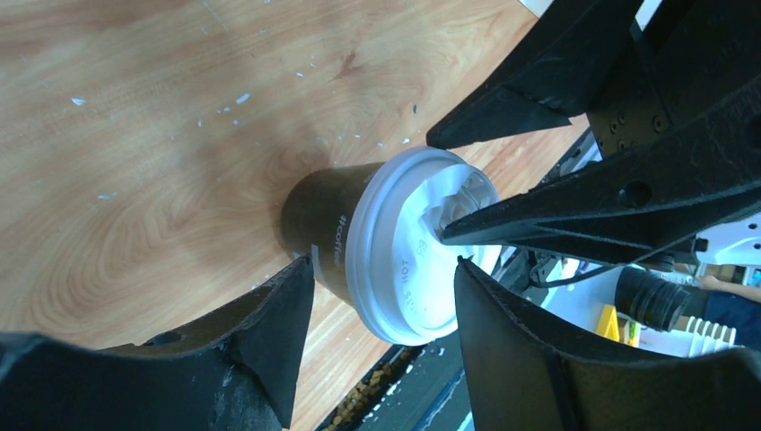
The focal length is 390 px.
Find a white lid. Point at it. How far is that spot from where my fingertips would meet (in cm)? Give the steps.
Where the fingertips would meet: at (383, 264), depth ~ 14.9 cm
White lid: at (426, 189), depth ~ 15.6 cm
Ahead = object depth - fingertip depth = 15.6 - 14.9 = 0.7 cm
Right of the fingertips ~ 1.7 cm
Down from the fingertips ~ -2.9 cm
Distance = sqrt(ahead**2 + right**2 + down**2) = sqrt(0.7**2 + 1.7**2 + (-2.9)**2) = 3.4 cm
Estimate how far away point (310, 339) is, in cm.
25.6
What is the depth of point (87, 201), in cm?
16.4
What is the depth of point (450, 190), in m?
0.166
